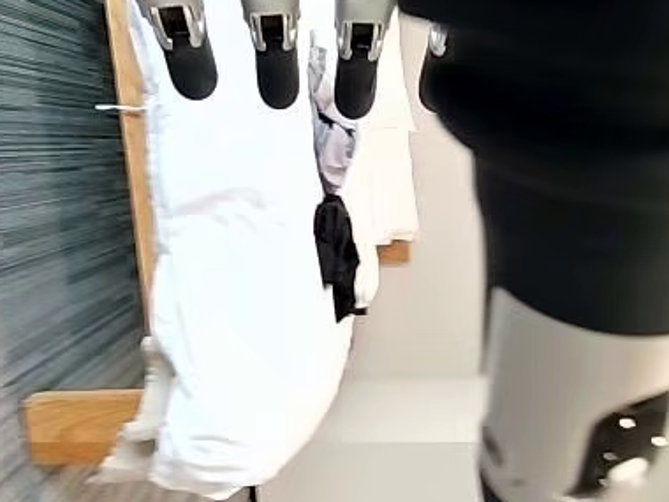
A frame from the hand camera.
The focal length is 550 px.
Depth to the surface at x=175, y=369, please.
A: 87.4 cm
B: 451.8 cm
C: 261.3 cm
D: 151.1 cm
A
Can you tell how far the surface at x=78, y=155 is from the camera?
A: 118.0 cm
B: 69.0 cm
C: 40.4 cm
D: 201.8 cm
A
Would you say the surface at x=87, y=76 is behind the surface at x=196, y=423, depth-wise, from the camera's view?
A: Yes
B: No
A
Which is closer to where the photo was taken from, the surface at x=66, y=397 or the surface at x=470, y=115?
A: the surface at x=66, y=397
B: the surface at x=470, y=115
B
